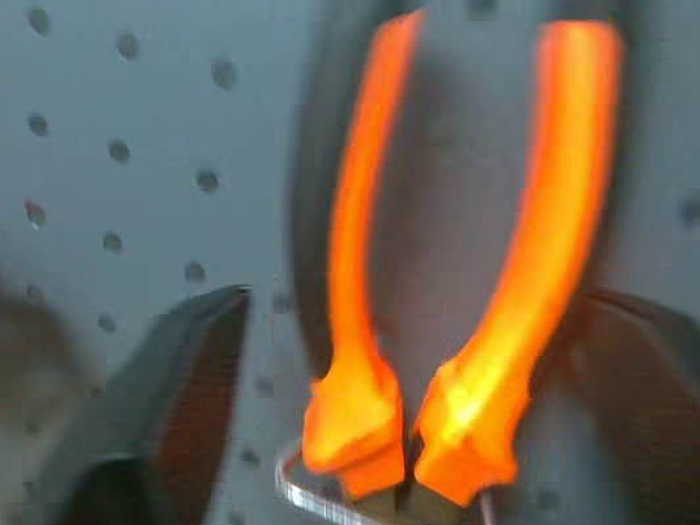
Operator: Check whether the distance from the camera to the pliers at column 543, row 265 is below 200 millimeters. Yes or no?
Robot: Yes
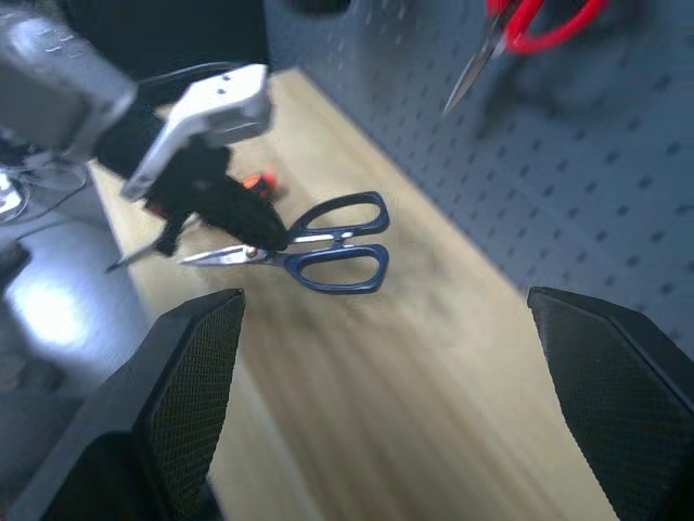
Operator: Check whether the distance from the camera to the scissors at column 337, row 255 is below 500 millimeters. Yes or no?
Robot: Yes
